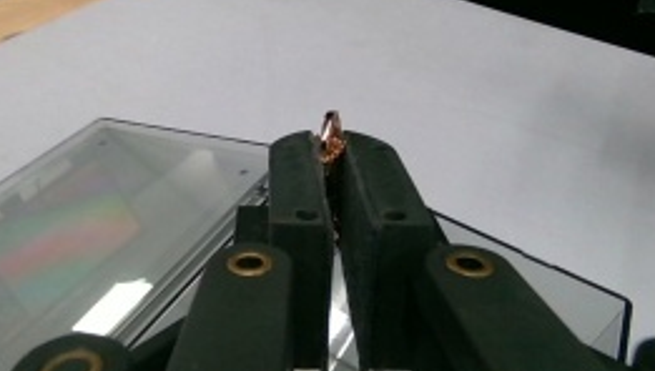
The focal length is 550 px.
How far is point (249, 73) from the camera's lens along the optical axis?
0.334 meters

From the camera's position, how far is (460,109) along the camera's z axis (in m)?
0.337

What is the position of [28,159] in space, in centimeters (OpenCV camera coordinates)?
(-14.7, -1.3, 25.4)

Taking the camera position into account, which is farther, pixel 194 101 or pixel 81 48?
pixel 81 48

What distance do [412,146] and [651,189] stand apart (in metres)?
0.126

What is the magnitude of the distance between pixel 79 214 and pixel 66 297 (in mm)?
44

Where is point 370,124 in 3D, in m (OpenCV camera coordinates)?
(0.024, -0.036, 0.314)

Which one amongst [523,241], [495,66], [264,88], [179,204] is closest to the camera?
[179,204]

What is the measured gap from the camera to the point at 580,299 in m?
0.191

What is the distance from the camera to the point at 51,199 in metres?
0.236

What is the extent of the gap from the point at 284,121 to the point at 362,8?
16.3 centimetres

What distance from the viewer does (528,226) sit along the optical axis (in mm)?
272

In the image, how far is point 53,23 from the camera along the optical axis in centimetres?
34.6

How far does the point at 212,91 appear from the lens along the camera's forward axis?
1.036 feet

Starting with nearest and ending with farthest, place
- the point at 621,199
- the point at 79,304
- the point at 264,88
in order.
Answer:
the point at 79,304, the point at 621,199, the point at 264,88

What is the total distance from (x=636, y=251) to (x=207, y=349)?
0.265 m

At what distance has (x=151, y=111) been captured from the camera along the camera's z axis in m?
0.297

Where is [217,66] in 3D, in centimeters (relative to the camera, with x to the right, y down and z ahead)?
(-7.0, -7.5, 33.6)

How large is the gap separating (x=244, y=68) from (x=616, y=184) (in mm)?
220

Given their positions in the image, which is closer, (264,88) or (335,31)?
(264,88)

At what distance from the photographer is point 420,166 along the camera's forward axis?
29.3 centimetres

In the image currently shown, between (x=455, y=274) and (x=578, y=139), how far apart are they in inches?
11.48

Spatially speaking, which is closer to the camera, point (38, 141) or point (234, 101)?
point (38, 141)
